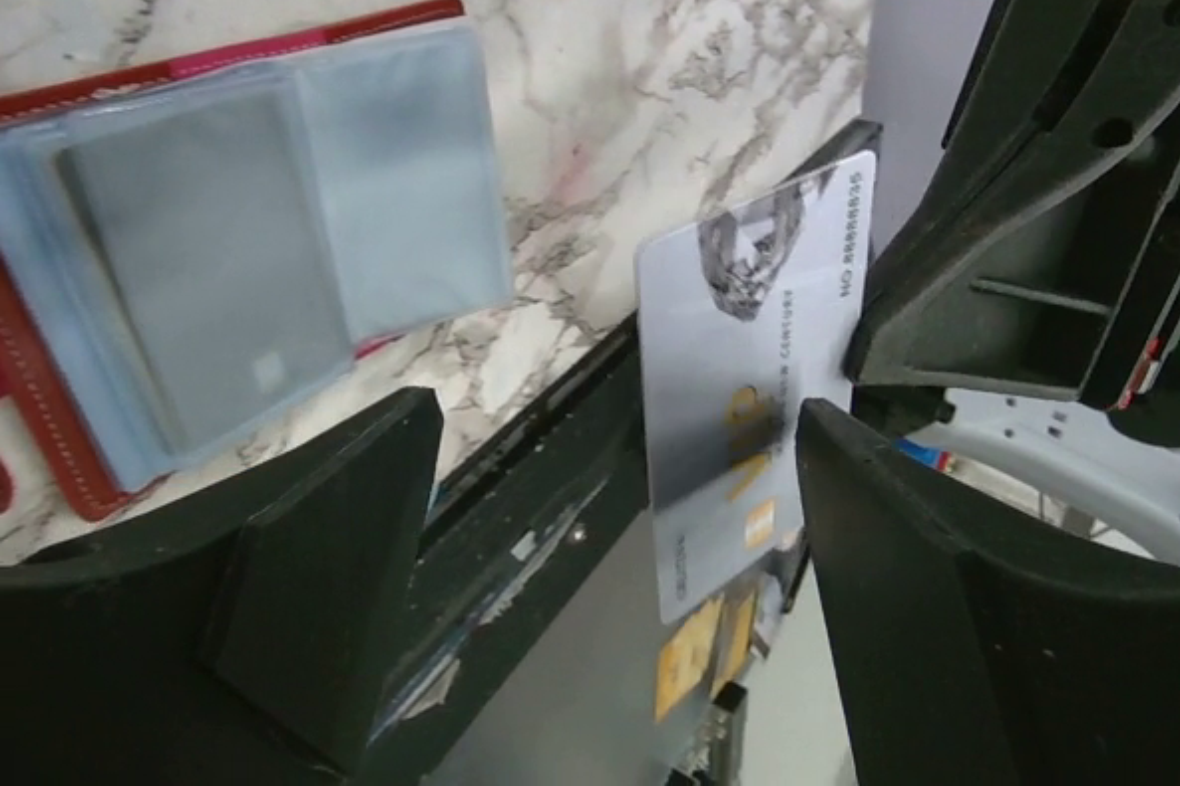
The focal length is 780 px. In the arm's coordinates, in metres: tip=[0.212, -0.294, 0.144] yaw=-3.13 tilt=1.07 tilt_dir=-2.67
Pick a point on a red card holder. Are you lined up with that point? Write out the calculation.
Red card holder: pixel (28, 369)
Where the gripper would land if it went straight down: (608, 416)
Gap right in the picture ~ -0.047 m
Gap up in the picture ~ -0.004 m
Picture right, in the arm's axes = (cos(yaw), sin(yaw)) = (cos(-3.13), sin(-3.13)) = (-1.000, -0.012)
Picture up, in the arm's axes = (-sin(yaw), cos(yaw)) = (0.012, -1.000)
Move = gap right * picture right + gap up * picture up = -0.047 * (-1.000, -0.012) + (-0.004) * (0.012, -1.000) = (0.047, 0.005) m
New position = tip + move = (0.212, -0.294) + (0.047, 0.005) = (0.259, -0.289) m
Distance to move = sqrt(0.047**2 + 0.005**2) = 0.047 m
Lined up (within 0.02 m)? 0.047 >= 0.02, so no
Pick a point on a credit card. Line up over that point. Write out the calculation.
Credit card: pixel (749, 297)
Where the gripper would land if it went straight down: (608, 416)
Gap right in the picture ~ 0.008 m
Gap up in the picture ~ 0.028 m
Picture right, in the arm's axes = (cos(yaw), sin(yaw)) = (cos(-3.13), sin(-3.13)) = (-1.000, -0.012)
Picture up, in the arm's axes = (-sin(yaw), cos(yaw)) = (0.012, -1.000)
Move = gap right * picture right + gap up * picture up = 0.008 * (-1.000, -0.012) + 0.028 * (0.012, -1.000) = (-0.008, -0.028) m
New position = tip + move = (0.212, -0.294) + (-0.008, -0.028) = (0.204, -0.322) m
Distance to move = sqrt((-0.008)**2 + (-0.028)**2) = 0.029 m
Lined up to begin with (within 0.02 m)? 0.029 >= 0.02, so no
